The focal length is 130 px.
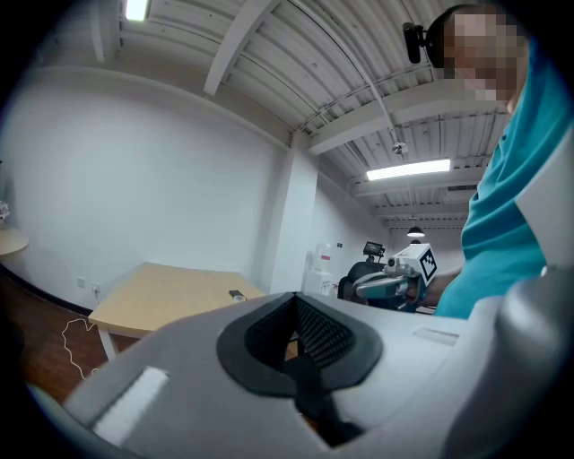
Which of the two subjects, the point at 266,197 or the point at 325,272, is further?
the point at 325,272

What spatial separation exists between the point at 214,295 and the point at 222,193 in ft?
3.275

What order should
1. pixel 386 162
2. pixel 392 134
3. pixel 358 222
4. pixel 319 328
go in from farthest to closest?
pixel 358 222
pixel 386 162
pixel 392 134
pixel 319 328

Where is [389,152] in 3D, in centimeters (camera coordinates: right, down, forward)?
(162.7, -121.6, 170.4)

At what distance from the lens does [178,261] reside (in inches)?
41.18

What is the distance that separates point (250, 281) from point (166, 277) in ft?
3.025

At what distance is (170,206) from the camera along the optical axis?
100.5 cm

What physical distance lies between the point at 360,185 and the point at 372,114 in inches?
77.04

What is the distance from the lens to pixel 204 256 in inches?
47.63

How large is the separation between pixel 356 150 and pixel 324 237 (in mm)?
1581

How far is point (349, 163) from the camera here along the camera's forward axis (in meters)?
2.269

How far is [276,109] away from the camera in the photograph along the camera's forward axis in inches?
56.53

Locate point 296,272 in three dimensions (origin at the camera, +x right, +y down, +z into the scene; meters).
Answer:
(0.105, 0.563, 1.658)

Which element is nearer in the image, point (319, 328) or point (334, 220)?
point (319, 328)

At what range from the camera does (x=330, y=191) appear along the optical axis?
2474 millimetres

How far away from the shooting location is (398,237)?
13.865ft

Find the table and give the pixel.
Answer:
(161, 295)

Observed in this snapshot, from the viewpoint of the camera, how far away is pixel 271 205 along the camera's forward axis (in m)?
1.689
